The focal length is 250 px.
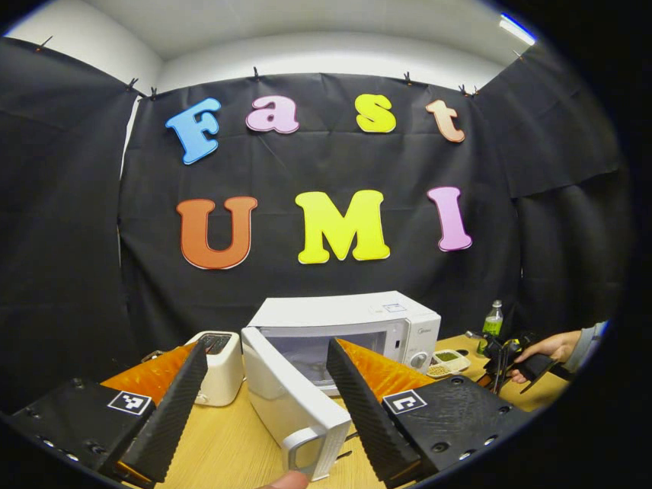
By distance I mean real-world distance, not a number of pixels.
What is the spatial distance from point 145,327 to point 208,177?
71.3 cm

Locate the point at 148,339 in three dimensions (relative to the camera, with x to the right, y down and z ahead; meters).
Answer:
(-0.671, 0.442, 0.699)

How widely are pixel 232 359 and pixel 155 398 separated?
465mm

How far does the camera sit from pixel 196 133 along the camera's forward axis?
0.765m

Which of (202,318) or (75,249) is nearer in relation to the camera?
(75,249)

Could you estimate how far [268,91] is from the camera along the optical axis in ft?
2.720

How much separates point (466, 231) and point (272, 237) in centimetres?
75.5

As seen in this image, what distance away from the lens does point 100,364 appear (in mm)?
457

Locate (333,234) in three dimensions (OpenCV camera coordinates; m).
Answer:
(0.028, -0.039, 0.814)

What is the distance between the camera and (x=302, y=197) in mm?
813

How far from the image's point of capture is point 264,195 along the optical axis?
796mm

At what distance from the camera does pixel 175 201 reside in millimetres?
742

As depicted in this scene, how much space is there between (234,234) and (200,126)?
1.750 ft

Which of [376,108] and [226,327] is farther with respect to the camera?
[376,108]

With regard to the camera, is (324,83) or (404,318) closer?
(404,318)

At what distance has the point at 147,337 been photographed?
0.698 metres

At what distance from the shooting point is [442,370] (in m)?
0.532
